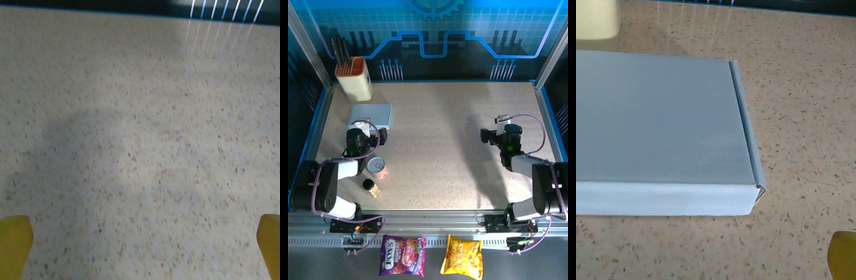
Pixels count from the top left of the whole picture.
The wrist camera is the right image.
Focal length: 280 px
How far to the left or right of where the gripper is pointing is the paper box at <605, 127>?
57 mm to the left, roughly.
What is the depth value of the paper box at <605, 127>?
That's 190 mm.
